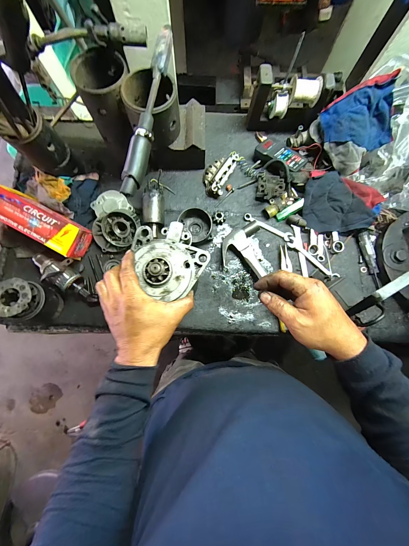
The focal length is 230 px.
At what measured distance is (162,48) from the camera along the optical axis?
351mm

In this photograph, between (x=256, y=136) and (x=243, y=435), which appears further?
(x=256, y=136)

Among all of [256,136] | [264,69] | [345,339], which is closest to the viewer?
[345,339]

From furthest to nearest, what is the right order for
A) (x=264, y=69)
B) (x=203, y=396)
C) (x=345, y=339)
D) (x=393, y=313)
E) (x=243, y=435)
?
(x=393, y=313)
(x=264, y=69)
(x=203, y=396)
(x=345, y=339)
(x=243, y=435)

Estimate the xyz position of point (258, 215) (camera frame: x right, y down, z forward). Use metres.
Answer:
(0.135, -0.143, 0.575)

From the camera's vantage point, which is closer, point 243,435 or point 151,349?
point 243,435

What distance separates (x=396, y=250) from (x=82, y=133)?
814mm

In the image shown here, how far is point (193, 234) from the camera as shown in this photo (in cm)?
55.9

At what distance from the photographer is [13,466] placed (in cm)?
116.8

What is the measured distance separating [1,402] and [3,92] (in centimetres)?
152.4

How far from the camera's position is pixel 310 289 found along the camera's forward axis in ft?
0.952

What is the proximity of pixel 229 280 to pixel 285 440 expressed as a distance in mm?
358

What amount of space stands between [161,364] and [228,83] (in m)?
1.243

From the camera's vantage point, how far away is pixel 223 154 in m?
0.601

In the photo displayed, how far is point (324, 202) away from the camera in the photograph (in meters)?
0.546

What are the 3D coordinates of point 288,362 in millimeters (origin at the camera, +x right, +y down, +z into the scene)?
(473, 504, 1296)

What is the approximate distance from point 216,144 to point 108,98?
301 millimetres

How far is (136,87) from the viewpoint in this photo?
0.392 metres

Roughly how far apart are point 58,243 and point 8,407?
1290mm

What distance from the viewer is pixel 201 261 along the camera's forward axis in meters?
0.365

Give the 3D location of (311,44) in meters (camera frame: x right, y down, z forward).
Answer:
(0.755, -1.607, 1.619)

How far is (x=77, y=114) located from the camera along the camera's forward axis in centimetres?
58.9
